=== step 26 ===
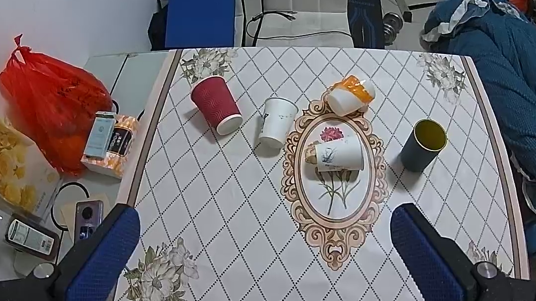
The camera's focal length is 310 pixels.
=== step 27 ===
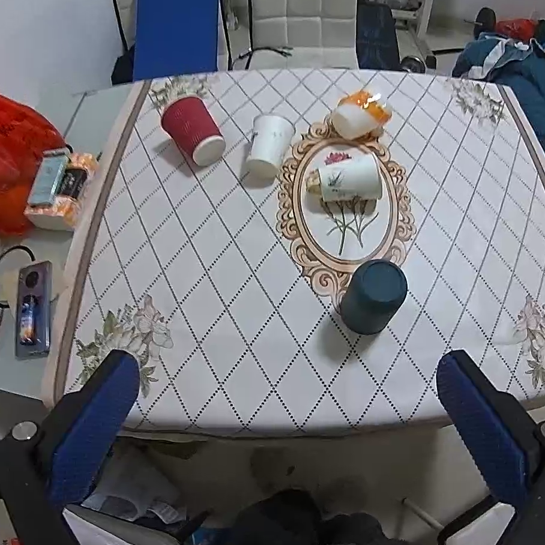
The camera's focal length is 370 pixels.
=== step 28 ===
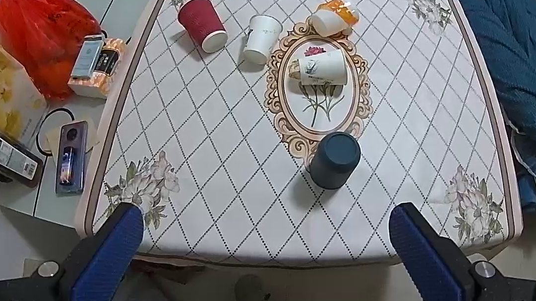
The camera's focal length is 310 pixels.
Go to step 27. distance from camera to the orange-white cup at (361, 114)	58.2 cm
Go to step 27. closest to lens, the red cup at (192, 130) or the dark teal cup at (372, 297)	The dark teal cup
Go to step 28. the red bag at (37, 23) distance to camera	51.4 cm
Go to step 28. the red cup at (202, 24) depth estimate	61.1 cm
